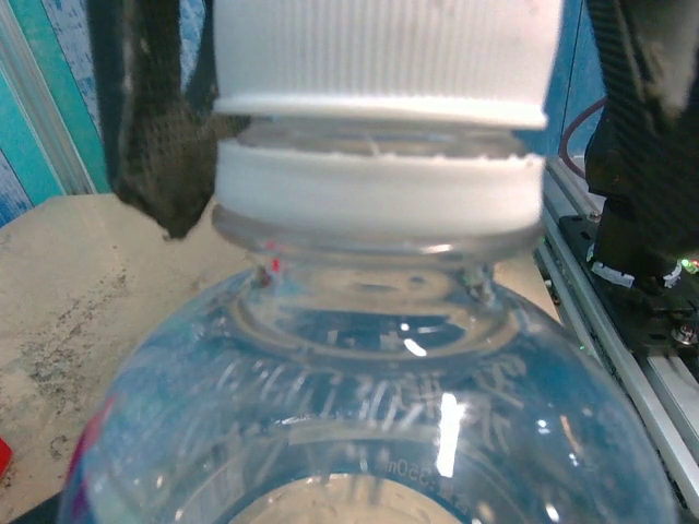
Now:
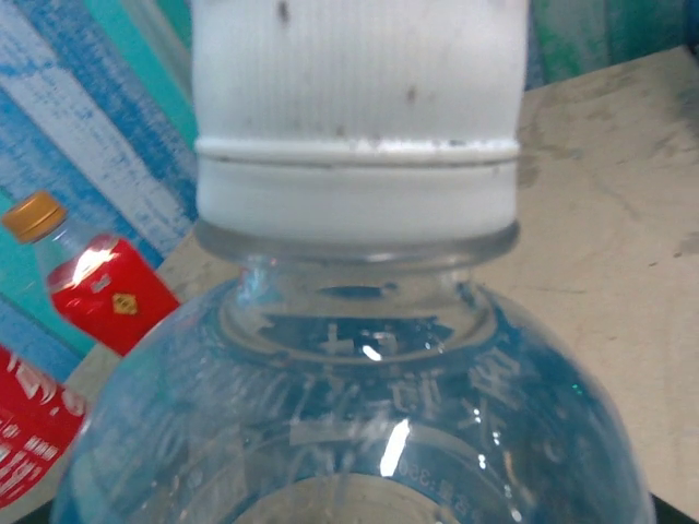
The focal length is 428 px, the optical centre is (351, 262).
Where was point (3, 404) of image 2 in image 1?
out of view
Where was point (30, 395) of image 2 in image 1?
out of view
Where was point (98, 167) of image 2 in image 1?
out of view
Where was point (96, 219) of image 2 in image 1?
out of view
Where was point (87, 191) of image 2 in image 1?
out of view
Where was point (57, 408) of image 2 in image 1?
out of view
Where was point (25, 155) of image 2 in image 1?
out of view
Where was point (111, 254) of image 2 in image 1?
out of view
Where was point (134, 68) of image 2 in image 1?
out of view
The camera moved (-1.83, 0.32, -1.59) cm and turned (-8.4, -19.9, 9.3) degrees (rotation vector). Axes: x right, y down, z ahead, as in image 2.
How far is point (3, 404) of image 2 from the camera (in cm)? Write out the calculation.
In image 1: out of view, so can't triangulate
Estimated depth ≈ 22.2 cm
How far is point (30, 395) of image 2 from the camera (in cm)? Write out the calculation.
In image 1: out of view, so can't triangulate
Estimated depth ≈ 23.4 cm
